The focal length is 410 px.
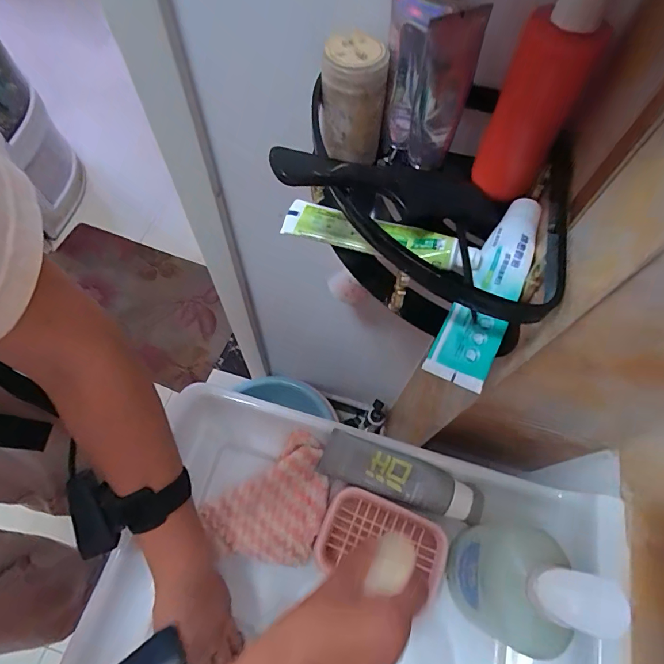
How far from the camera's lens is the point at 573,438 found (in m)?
0.437

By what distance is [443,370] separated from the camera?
1.037ft

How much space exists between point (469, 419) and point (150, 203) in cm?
159.8

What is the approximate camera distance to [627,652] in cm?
34.9

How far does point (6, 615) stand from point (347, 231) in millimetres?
645

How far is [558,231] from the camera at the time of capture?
0.299m

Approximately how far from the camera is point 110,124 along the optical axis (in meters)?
1.646

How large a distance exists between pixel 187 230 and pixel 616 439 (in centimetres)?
157.3

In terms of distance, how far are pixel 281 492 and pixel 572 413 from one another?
298 mm

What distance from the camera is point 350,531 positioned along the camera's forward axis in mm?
425

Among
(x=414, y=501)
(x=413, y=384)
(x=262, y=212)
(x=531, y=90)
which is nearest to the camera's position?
(x=531, y=90)

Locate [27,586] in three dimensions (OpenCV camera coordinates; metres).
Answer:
(-0.428, 0.357, 0.580)

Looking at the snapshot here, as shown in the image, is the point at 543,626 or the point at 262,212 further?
the point at 262,212

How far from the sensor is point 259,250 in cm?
84.1

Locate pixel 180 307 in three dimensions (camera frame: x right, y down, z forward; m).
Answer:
(-0.500, -0.081, 1.367)

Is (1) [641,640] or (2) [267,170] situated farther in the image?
(2) [267,170]

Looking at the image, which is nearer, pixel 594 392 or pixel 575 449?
pixel 594 392

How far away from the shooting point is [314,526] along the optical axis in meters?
0.426

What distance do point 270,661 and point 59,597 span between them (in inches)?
21.88

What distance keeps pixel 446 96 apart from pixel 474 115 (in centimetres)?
4.1

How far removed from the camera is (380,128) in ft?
1.222

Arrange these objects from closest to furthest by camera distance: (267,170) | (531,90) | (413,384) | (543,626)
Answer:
(543,626) → (531,90) → (267,170) → (413,384)

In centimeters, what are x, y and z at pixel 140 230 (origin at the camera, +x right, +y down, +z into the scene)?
(-77.4, -41.0, 166.6)
